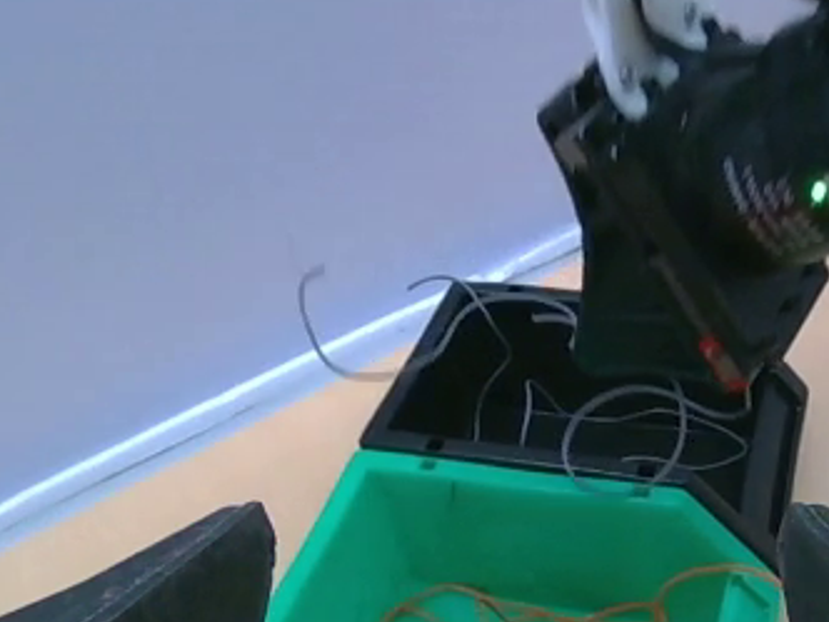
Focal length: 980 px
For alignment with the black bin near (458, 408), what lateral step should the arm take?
4.3 cm to the left
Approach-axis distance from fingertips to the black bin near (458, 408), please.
21.9 cm
